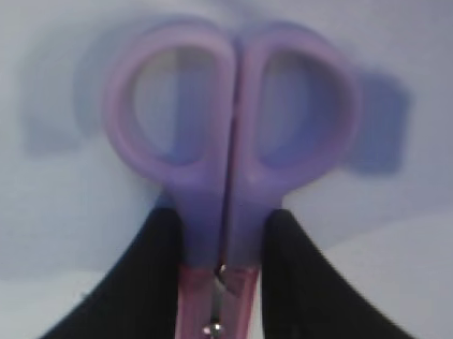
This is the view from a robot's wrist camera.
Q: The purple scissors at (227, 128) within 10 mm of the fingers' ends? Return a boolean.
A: False
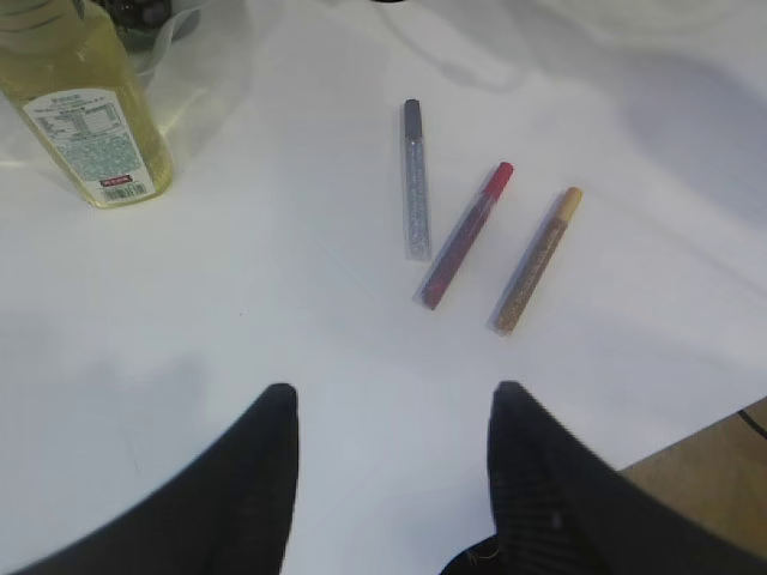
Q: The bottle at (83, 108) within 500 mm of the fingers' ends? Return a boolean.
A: True
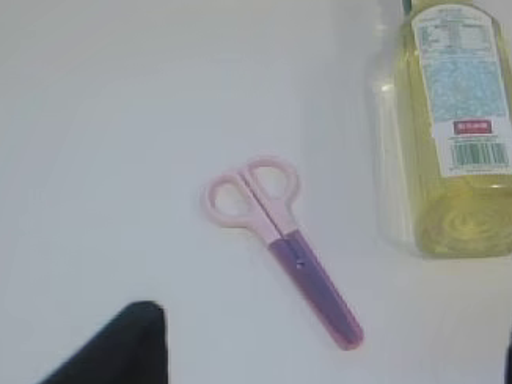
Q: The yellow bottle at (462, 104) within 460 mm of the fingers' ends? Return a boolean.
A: True
